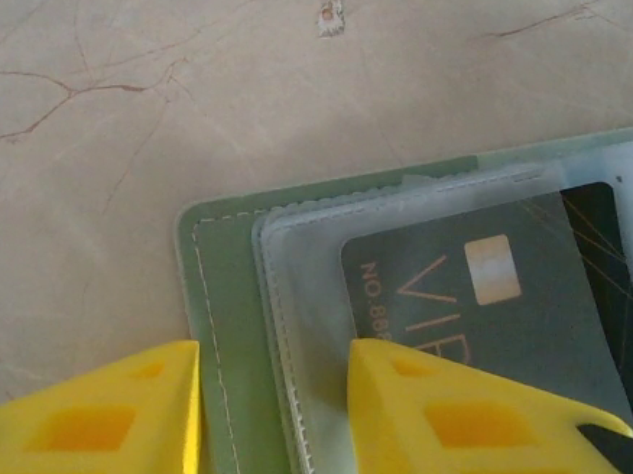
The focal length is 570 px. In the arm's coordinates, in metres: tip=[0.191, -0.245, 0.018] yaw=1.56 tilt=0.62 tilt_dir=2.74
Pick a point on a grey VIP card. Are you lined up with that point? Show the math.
Grey VIP card: pixel (480, 288)
Spot straight below the gripper: (272, 366)
Gap right in the picture ≈ 0.037 m
Gap up in the picture ≈ 0.012 m
Picture right, in the arm's axes = (cos(yaw), sin(yaw)) = (cos(1.56), sin(1.56)) = (0.011, 1.000)
Picture up, in the arm's axes = (-sin(yaw), cos(yaw)) = (-1.000, 0.011)
Move = gap right · picture right + gap up · picture up = 0.037 · (0.011, 1.000) + 0.012 · (-1.000, 0.011) = (-0.012, 0.037) m
Goal = tip + move = (0.191, -0.245) + (-0.012, 0.037) = (0.179, -0.208) m
Length of the move = √((-0.012)² + 0.037²) = 0.039 m
Lined up (within 0.02 m)? 0.039 ≥ 0.02, so no
